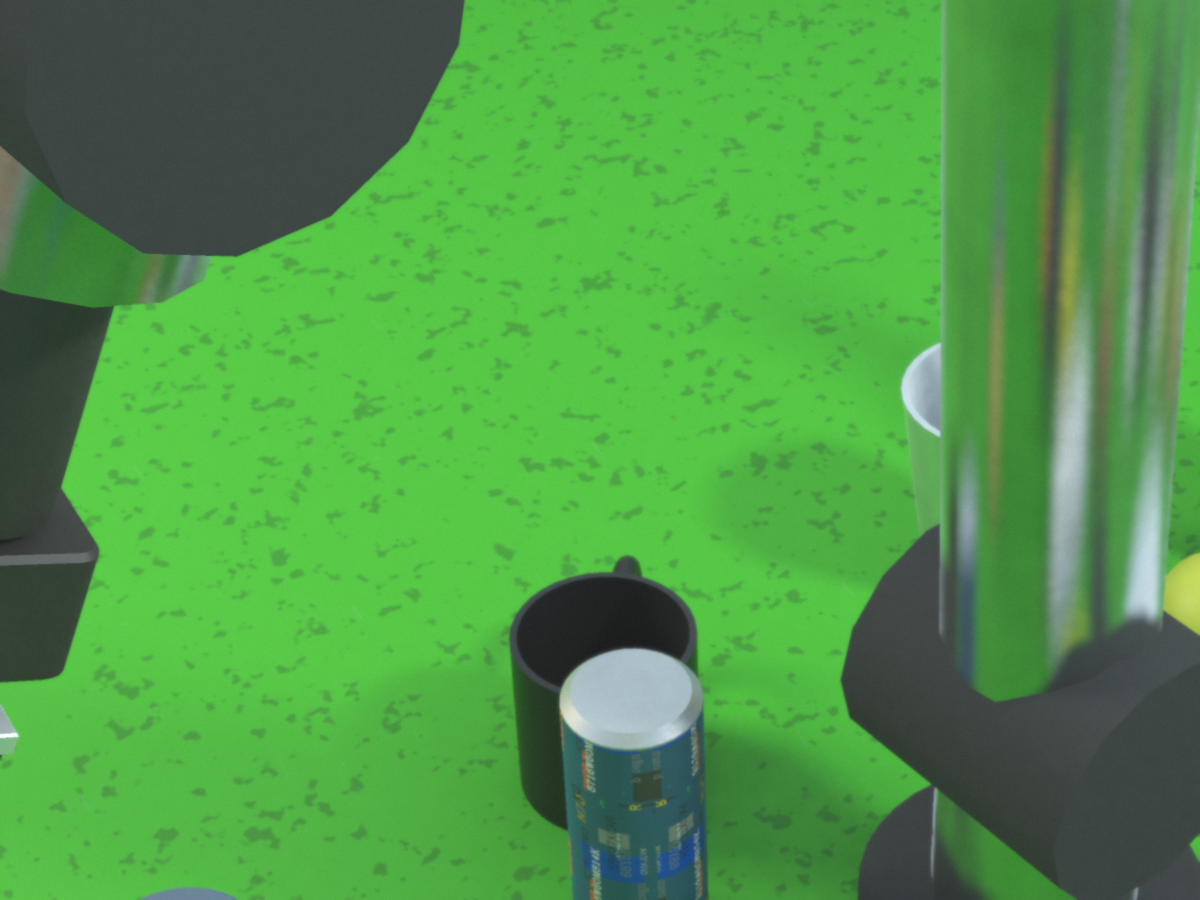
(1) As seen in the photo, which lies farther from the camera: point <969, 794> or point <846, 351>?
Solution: point <846, 351>
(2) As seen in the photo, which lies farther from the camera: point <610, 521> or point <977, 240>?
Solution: point <610, 521>
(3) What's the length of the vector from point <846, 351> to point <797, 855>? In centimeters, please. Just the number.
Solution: 34.4
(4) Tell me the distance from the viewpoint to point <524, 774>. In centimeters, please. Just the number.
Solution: 118.4
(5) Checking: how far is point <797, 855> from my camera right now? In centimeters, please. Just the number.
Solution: 116.2
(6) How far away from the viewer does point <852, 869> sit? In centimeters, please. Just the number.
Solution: 115.5
